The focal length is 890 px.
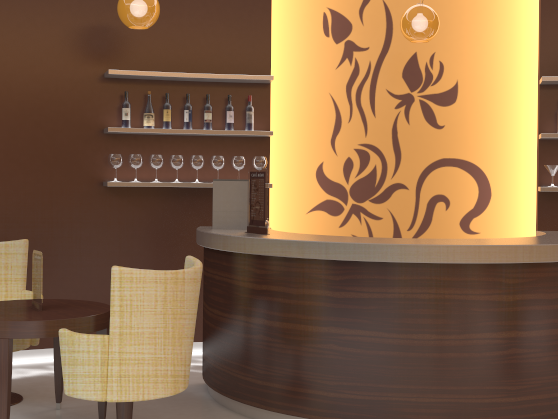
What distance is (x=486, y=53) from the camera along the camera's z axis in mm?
7960

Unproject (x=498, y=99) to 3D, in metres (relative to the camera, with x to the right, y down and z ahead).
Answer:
(1.98, -0.99, 7.96)

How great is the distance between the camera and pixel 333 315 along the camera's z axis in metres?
4.97

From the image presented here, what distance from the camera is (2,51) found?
673 centimetres

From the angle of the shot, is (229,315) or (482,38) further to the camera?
(482,38)

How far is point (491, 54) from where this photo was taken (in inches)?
313

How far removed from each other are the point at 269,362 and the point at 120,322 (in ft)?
4.00

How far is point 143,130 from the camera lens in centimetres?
691

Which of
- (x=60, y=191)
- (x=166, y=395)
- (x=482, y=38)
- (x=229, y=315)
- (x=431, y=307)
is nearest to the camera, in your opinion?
(x=166, y=395)

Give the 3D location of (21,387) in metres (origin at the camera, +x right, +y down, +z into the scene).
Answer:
(-1.76, 1.22, 6.09)

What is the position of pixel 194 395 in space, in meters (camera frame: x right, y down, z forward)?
(-0.56, 1.24, 5.93)

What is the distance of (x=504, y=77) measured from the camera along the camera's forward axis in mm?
7949

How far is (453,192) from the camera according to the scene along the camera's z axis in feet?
26.3

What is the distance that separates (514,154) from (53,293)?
4.17 meters

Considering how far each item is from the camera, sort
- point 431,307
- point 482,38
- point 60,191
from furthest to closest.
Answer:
point 482,38 > point 60,191 > point 431,307

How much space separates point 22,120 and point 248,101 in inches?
70.1

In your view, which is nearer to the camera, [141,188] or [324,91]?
[141,188]

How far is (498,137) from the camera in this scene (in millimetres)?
7975

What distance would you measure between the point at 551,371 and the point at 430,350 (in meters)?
0.74

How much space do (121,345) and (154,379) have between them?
247 mm

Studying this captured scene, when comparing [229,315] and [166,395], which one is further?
[229,315]

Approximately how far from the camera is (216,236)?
18.1 ft

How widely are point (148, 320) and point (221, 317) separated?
1309 mm
